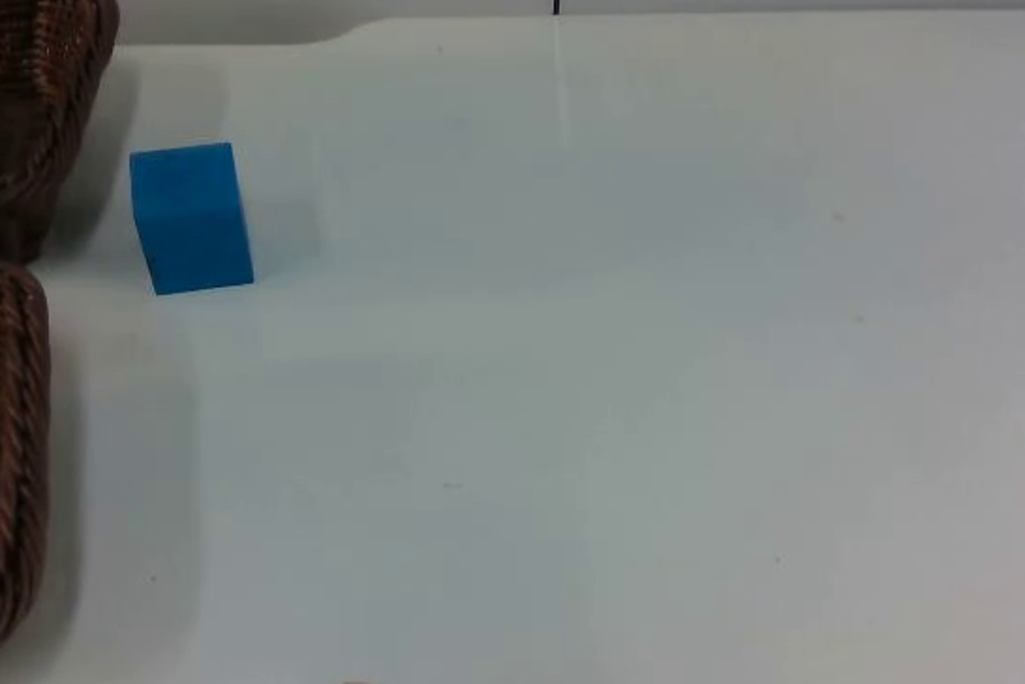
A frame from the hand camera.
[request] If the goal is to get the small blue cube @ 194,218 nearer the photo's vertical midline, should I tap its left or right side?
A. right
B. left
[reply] B.
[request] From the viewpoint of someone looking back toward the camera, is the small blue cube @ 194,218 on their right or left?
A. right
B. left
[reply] A.
